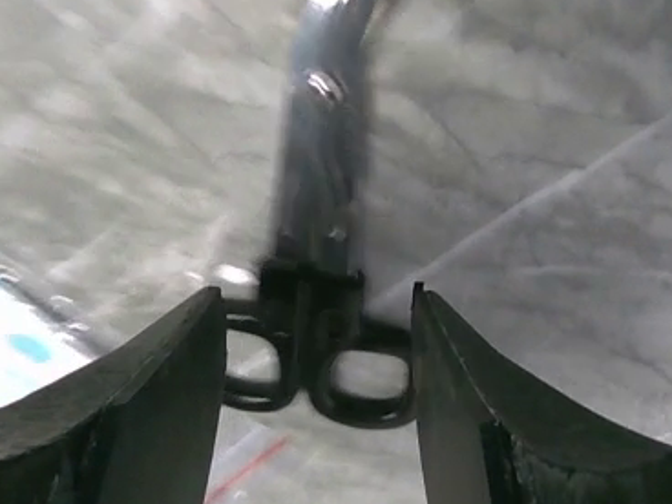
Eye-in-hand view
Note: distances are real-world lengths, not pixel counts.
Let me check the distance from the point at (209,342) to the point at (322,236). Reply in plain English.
Going straight from the point at (209,342) to the point at (322,236) covers 4.0 cm.
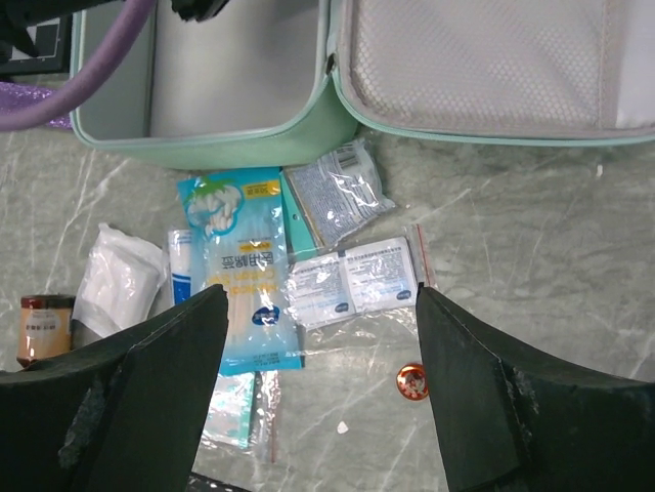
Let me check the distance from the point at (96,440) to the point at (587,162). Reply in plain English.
Going straight from the point at (96,440) to the point at (587,162) covers 30.4 cm.
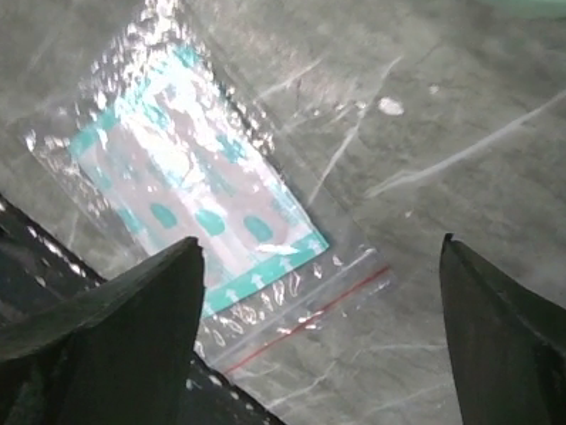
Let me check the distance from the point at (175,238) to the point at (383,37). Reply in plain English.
Going straight from the point at (175,238) to the point at (383,37) covers 11.2 cm.
